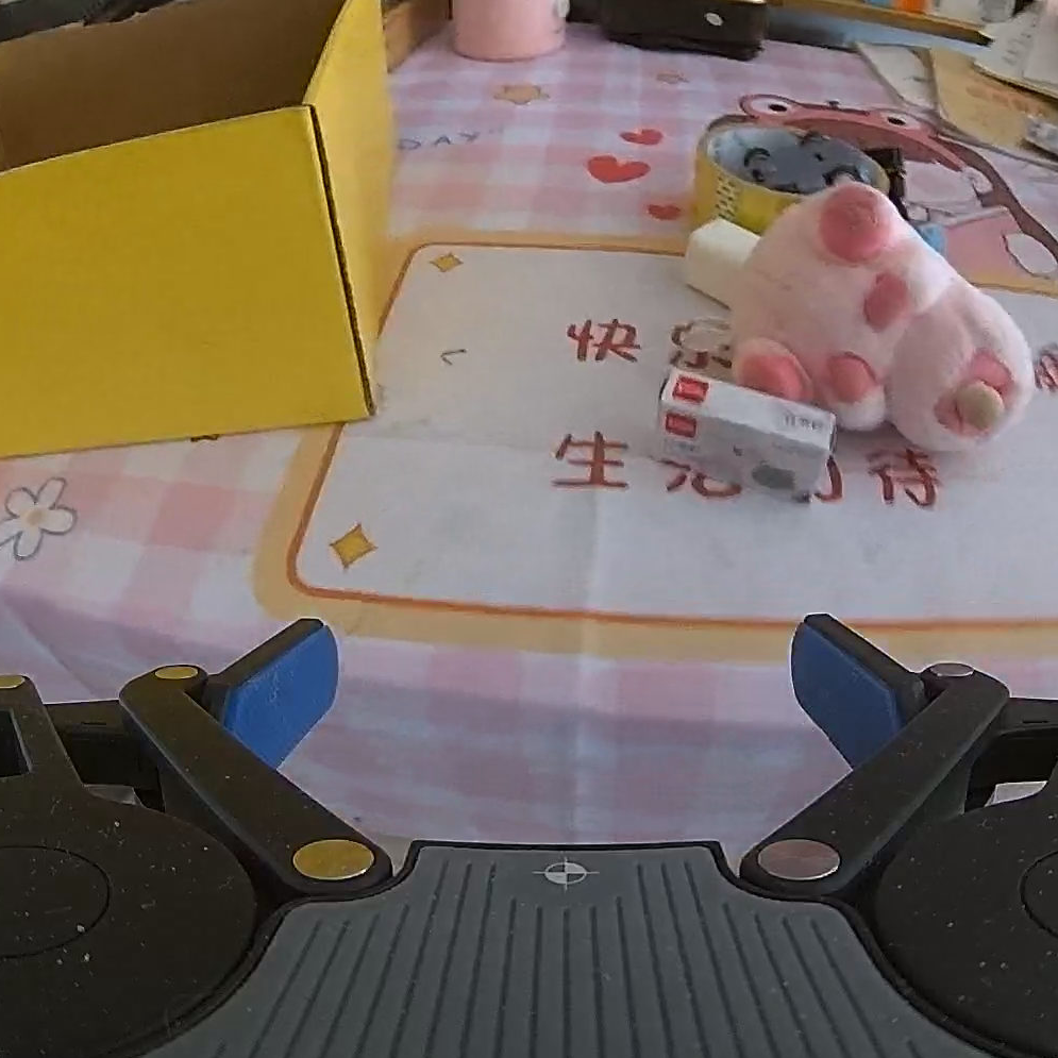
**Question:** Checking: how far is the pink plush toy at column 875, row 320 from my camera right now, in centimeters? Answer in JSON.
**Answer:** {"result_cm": 22.4}

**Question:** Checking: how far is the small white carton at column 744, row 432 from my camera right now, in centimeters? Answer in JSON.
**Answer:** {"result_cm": 23.2}

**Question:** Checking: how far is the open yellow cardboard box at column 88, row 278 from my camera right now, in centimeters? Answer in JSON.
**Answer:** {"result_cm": 20.5}

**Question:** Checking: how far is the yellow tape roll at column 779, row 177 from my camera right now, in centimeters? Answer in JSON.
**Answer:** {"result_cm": 32.5}

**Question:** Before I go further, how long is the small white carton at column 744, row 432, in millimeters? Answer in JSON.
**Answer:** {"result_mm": 54}

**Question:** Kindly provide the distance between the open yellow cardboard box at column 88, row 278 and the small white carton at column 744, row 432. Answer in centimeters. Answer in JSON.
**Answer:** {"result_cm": 20.4}

